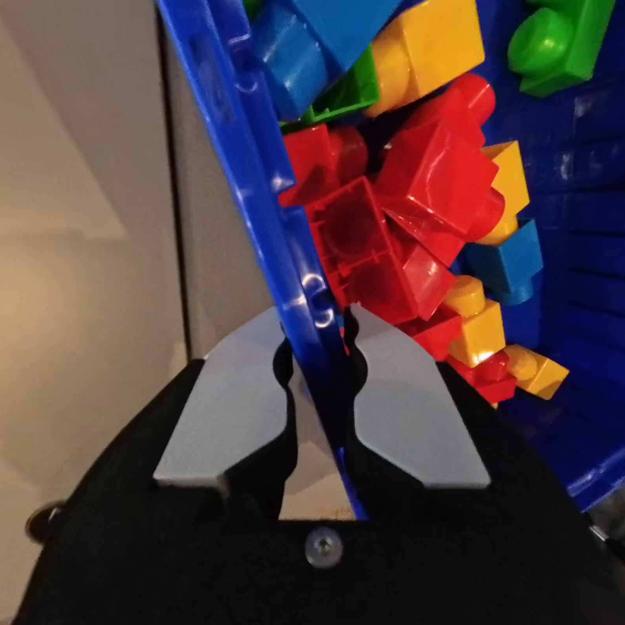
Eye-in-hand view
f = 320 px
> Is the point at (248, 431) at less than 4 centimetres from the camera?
No.
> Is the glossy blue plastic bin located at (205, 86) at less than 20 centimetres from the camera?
Yes.
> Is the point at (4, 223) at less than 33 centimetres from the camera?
Yes.
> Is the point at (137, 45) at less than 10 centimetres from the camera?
No.
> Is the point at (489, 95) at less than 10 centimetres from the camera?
No.
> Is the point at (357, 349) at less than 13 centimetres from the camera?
Yes.
